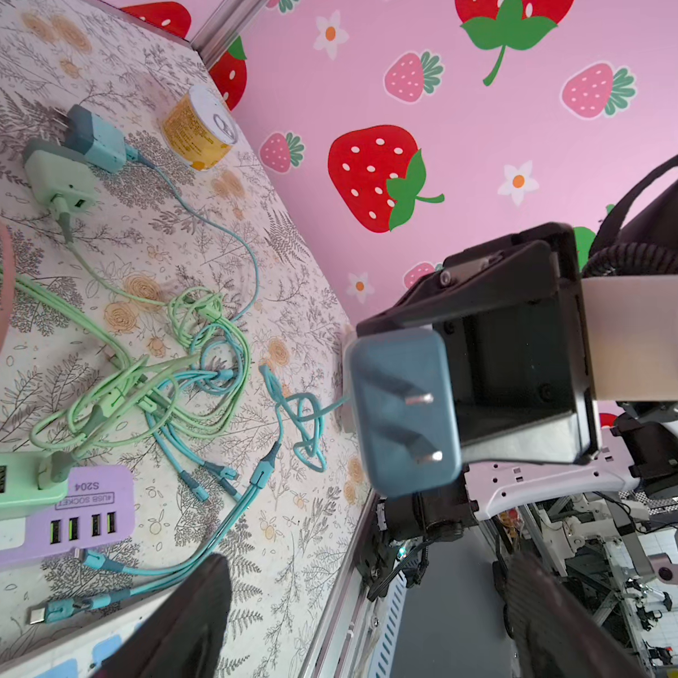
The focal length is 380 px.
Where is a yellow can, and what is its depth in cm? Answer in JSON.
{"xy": [197, 128], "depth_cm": 47.9}
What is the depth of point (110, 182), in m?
0.399
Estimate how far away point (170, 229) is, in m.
0.445
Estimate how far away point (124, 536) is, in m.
0.261
